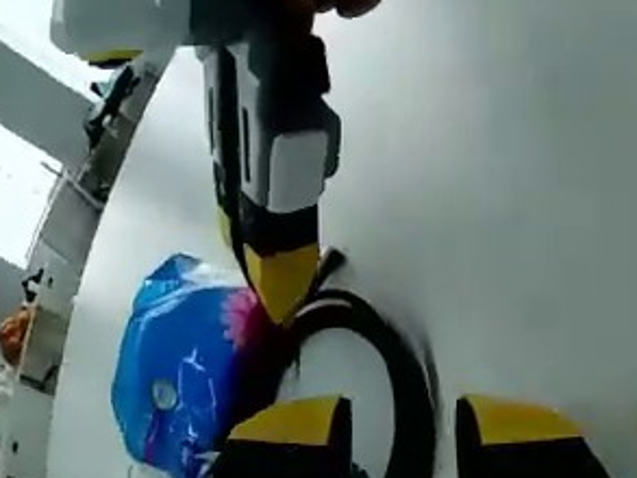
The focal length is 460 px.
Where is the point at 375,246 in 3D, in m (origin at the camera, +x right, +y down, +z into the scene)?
(0.031, 0.004, 0.255)

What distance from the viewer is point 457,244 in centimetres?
20.8

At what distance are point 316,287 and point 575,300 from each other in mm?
160

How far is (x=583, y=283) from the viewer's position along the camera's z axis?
0.148 meters

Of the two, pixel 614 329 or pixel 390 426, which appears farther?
pixel 390 426

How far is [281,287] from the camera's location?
0.674ft

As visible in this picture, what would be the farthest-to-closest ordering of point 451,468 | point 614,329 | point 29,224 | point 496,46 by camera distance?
point 29,224 → point 496,46 → point 451,468 → point 614,329

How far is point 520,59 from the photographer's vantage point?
0.745 feet

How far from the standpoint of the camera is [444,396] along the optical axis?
0.177m

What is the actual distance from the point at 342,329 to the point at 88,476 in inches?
21.06

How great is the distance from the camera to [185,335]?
0.279 metres

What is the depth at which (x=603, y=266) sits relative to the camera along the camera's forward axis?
0.144 m

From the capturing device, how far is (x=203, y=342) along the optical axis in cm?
27.2

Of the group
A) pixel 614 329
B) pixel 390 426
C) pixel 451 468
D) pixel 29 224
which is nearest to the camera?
pixel 614 329

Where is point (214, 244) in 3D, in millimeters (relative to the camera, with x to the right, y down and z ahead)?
(-105, 7, 452)

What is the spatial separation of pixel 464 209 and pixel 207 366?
17.3cm

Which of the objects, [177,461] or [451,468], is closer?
[451,468]

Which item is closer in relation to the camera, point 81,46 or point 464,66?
point 81,46

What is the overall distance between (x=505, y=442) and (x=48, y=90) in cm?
338.3

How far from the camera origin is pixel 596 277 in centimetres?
14.5

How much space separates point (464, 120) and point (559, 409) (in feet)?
0.550

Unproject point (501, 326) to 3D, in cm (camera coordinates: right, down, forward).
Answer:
(7.1, 3.7, 17.0)

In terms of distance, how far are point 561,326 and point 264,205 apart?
12.1 centimetres
